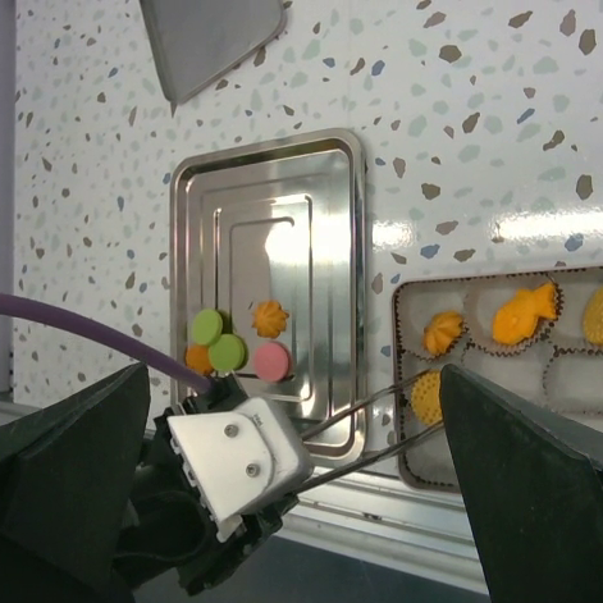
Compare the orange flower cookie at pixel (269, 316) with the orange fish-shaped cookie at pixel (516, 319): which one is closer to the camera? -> orange fish-shaped cookie
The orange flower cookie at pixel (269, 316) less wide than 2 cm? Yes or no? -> No
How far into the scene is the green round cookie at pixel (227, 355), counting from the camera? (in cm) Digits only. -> 57.9
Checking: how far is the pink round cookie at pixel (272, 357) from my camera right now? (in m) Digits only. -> 0.555
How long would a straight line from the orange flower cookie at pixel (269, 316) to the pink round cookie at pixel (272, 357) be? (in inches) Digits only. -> 1.8
